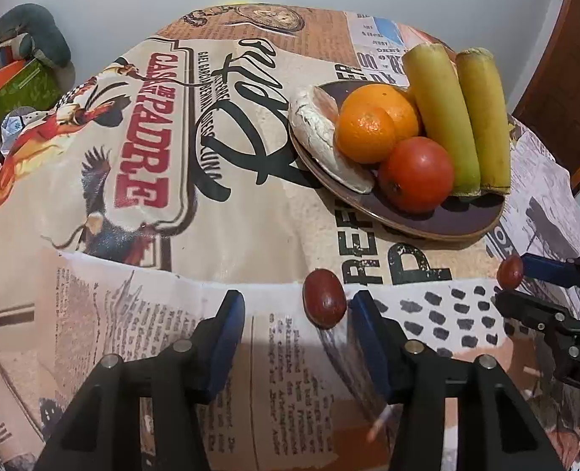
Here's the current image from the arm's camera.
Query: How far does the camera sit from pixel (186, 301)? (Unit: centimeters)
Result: 12.3
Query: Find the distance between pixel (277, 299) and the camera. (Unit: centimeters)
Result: 12.9
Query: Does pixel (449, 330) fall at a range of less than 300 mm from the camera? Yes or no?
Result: Yes.
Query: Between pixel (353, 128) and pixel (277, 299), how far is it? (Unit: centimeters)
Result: 10.0
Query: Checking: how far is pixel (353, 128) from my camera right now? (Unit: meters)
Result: 0.131
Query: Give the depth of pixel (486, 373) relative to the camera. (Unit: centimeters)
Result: 5.3
